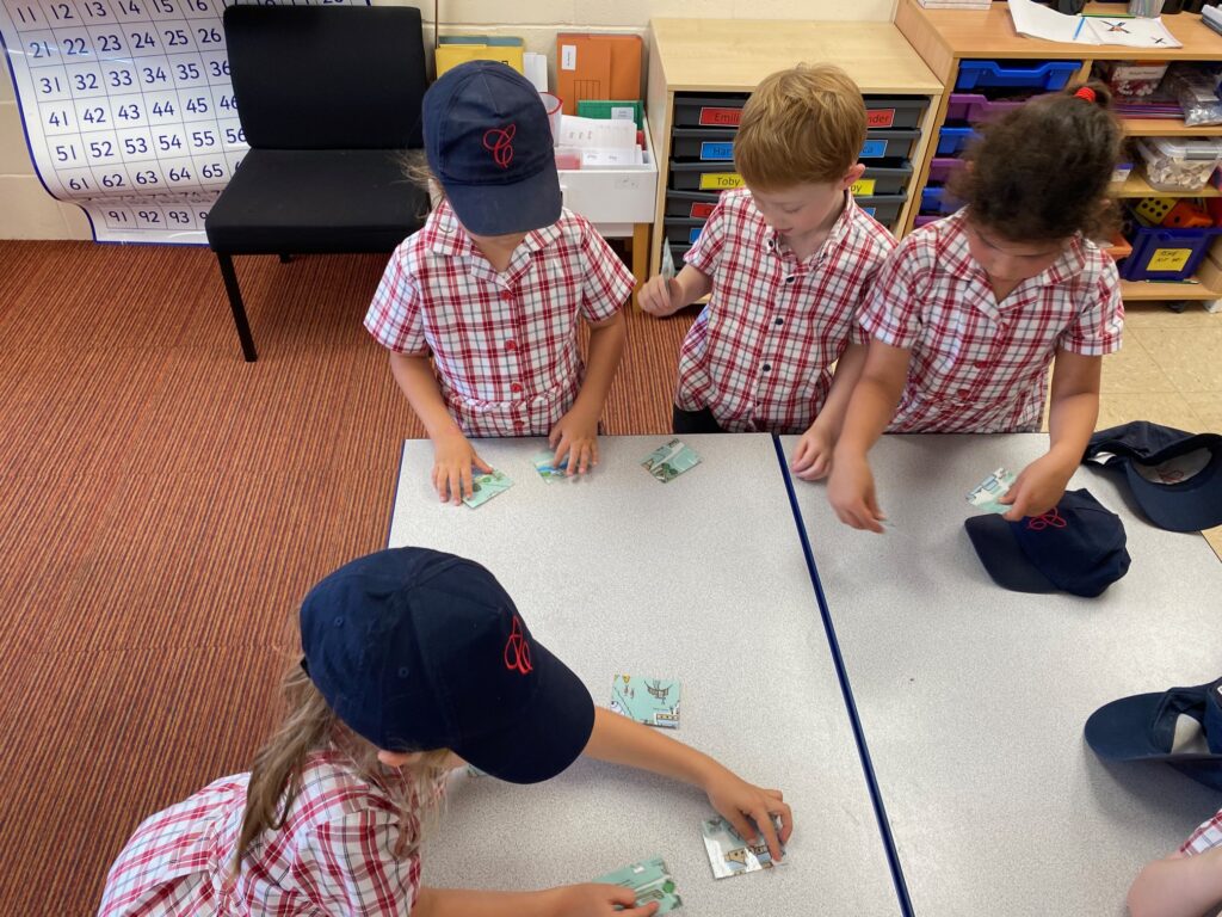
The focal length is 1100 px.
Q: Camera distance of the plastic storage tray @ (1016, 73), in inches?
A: Looks like 97.8 inches.
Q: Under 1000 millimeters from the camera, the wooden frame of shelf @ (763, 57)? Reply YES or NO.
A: NO
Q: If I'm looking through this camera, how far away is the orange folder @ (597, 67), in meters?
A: About 2.778 meters.
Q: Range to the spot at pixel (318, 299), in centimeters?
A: It's about 293.1 centimeters away.
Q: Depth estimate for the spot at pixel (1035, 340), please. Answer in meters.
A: Maybe 1.630 meters.
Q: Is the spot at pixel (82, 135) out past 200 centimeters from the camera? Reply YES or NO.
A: YES
